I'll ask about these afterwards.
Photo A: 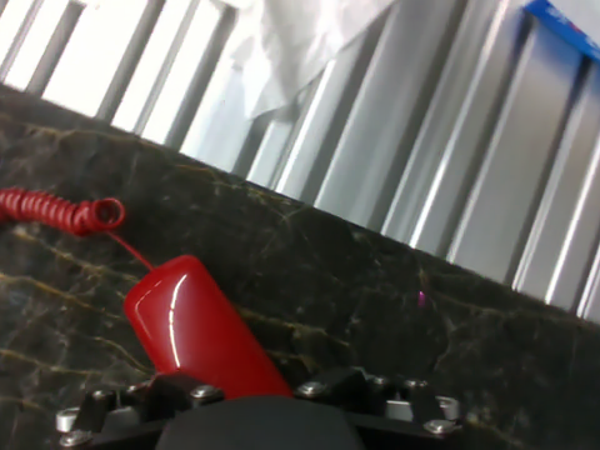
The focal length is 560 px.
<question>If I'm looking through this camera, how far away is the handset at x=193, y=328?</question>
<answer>It's about 263 mm away.</answer>
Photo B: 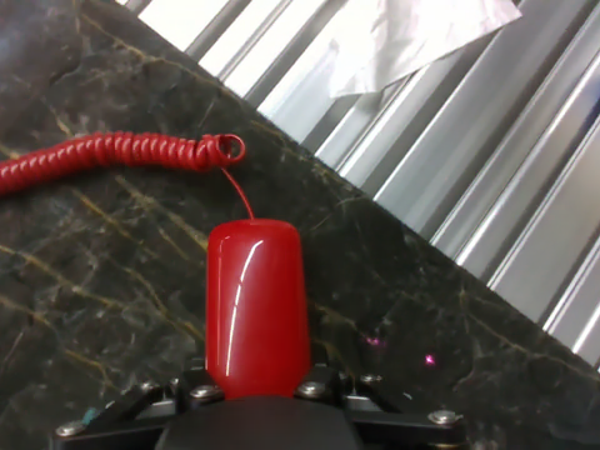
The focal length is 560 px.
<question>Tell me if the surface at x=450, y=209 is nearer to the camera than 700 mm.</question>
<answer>Yes.</answer>
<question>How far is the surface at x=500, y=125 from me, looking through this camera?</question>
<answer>Close to 326 mm.</answer>
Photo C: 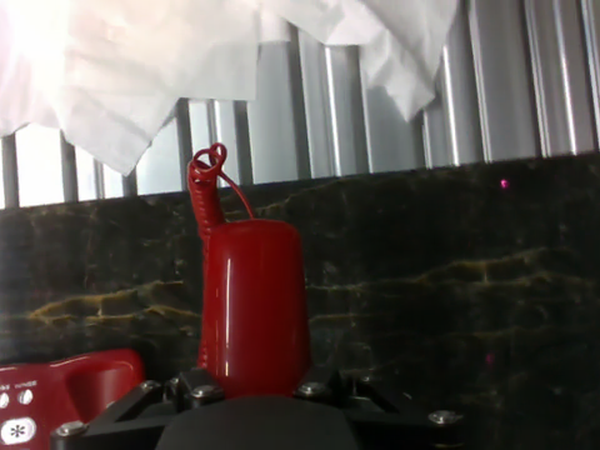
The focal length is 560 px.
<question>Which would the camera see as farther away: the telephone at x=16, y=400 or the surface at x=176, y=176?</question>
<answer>Farther: the surface at x=176, y=176</answer>
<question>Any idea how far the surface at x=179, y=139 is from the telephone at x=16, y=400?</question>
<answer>approx 189 mm</answer>
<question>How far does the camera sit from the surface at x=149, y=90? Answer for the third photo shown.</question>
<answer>378 mm from the camera.</answer>
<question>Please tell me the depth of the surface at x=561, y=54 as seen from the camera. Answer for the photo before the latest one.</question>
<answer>Roughly 340 mm from the viewpoint.</answer>
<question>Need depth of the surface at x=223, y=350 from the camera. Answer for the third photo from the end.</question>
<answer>Roughly 262 mm from the viewpoint.</answer>
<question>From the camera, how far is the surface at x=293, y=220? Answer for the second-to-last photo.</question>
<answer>The camera is 294 mm from the surface at x=293, y=220.</answer>
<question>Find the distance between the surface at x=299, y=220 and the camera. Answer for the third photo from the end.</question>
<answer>I'd say 305 mm.</answer>
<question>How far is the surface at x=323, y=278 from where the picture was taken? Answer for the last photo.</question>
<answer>About 377 mm.</answer>
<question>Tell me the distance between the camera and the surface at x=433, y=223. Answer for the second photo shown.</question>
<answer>Approximately 310 mm.</answer>
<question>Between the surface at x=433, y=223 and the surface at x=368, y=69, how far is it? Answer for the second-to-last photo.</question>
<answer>~90 mm</answer>
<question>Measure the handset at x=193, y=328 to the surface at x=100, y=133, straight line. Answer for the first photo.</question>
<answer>~119 mm</answer>
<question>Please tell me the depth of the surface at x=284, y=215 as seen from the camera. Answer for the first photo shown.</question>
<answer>About 304 mm from the camera.</answer>
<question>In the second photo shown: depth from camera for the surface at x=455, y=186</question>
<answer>Its depth is about 316 mm.</answer>
